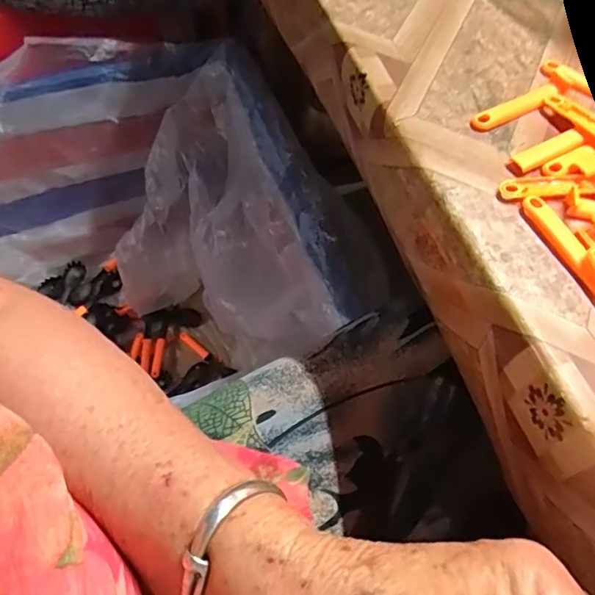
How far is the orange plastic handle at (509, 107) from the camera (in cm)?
37.0
